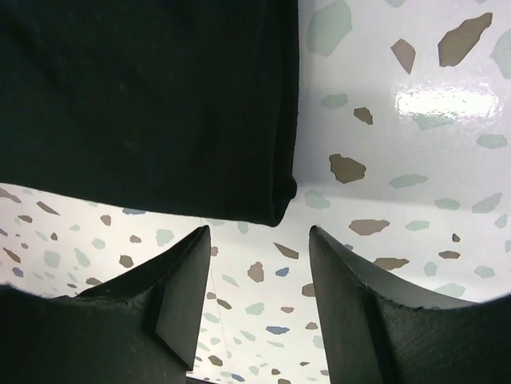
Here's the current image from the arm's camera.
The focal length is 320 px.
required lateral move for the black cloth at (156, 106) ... left
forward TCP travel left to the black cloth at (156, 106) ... 47 mm
